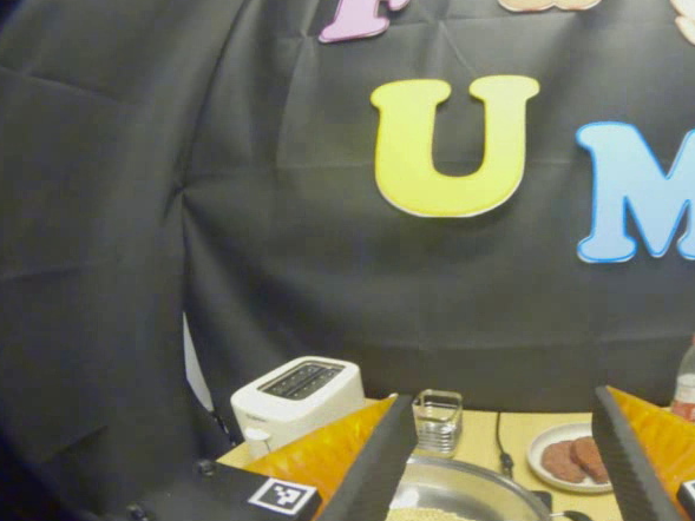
### Which one is less deep in the scene, the surface at (195,274) or the surface at (273,446)?
The surface at (273,446)

### how far between the surface at (273,446) and the surface at (411,78)
(in inches)
32.7 inches

### What is the depth value of the surface at (411,78)? (in inches)
29.3 inches

### How much is the distance from the surface at (552,33) to the surface at (633,210)? (in inches)
19.7 inches

### What's the range from the camera to the surface at (432,289)? (in inches)
28.8 inches

### What's the camera depth reading for the surface at (552,33)? (in inches)
23.9 inches

### what is distance of the surface at (633,210) to the camera
(in inches)
21.9 inches

### How far into the scene is the surface at (558,328), counting from the camera? (in inches)
25.0 inches

